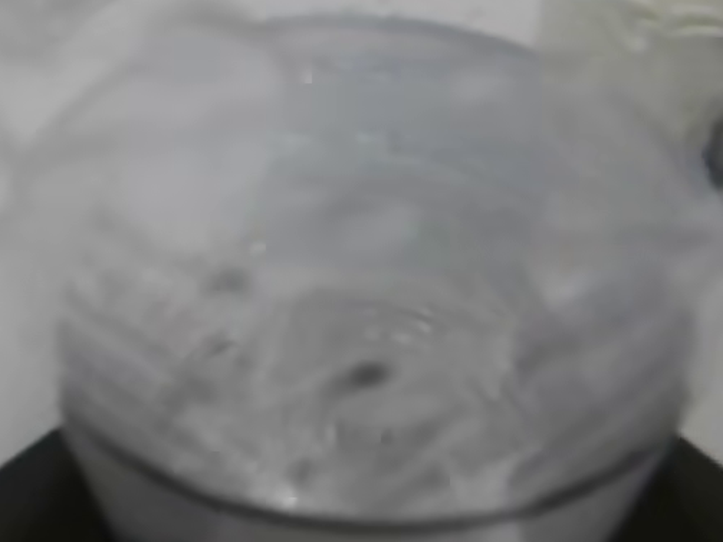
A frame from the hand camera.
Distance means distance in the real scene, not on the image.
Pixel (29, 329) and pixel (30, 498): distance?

0.140 meters

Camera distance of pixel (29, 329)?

0.205 meters

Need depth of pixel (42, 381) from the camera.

0.191 meters

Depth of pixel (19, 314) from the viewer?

0.209 meters

